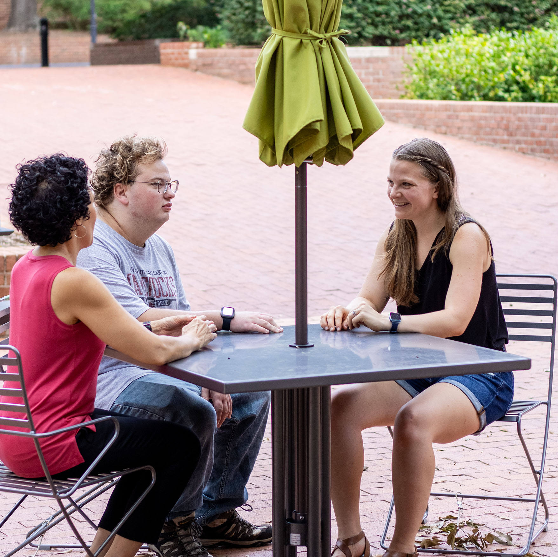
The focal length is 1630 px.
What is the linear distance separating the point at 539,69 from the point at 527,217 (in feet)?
28.2

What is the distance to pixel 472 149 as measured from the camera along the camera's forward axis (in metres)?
28.0

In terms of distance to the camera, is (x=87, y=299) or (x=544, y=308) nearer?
(x=87, y=299)

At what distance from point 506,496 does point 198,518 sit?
5.42ft

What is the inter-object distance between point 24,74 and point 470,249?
34747 mm

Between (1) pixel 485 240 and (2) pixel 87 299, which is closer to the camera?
(2) pixel 87 299

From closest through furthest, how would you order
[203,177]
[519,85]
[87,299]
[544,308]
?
[87,299]
[544,308]
[203,177]
[519,85]

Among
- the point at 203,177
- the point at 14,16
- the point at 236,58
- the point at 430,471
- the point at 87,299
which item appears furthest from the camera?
the point at 14,16

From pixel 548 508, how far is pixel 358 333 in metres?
1.63

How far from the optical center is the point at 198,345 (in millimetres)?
5605

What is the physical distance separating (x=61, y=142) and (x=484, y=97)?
8.44 meters

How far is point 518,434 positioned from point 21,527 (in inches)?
85.4

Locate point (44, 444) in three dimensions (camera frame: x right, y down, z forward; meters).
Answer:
(-0.75, 0.53, 5.18)

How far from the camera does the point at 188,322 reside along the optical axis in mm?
6152

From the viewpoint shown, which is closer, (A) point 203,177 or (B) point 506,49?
(A) point 203,177

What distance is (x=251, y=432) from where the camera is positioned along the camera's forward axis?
7023mm

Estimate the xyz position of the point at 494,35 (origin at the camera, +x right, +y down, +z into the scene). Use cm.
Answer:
(424, -479, 3212)

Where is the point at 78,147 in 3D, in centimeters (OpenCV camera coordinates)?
(-317, -207, 2577)

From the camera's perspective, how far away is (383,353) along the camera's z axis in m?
5.48

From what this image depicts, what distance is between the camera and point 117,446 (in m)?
5.31

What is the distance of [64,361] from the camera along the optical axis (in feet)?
17.0

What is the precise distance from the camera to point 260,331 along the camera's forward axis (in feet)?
21.0

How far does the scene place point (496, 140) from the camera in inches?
1120
